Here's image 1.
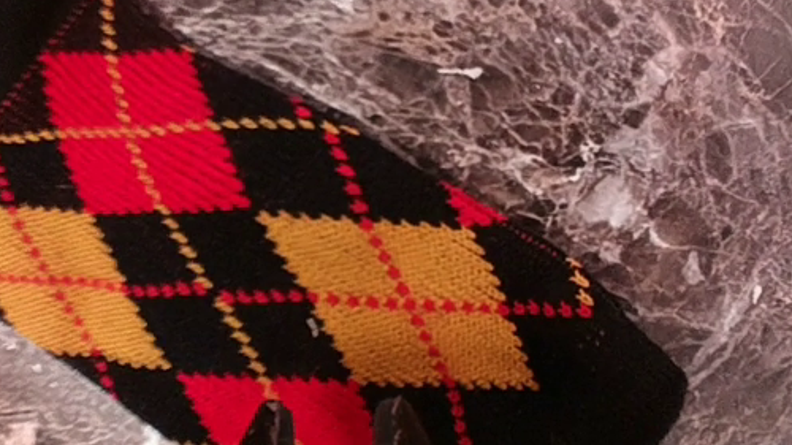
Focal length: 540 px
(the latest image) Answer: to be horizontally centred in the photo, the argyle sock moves right.
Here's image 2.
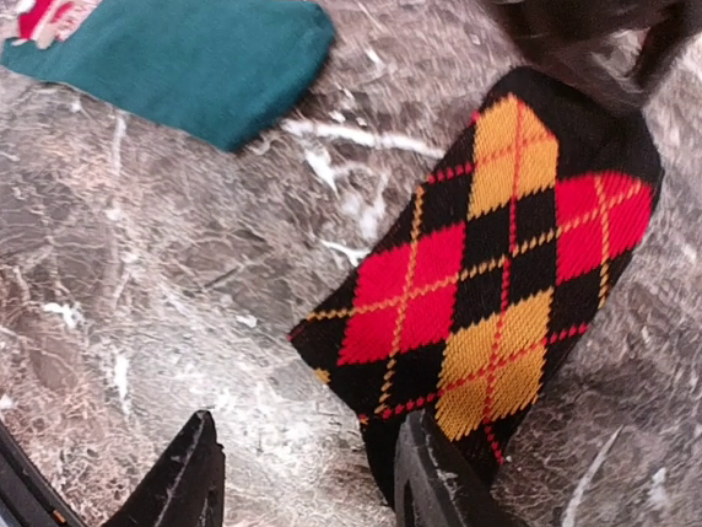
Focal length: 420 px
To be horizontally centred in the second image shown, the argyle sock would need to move left.
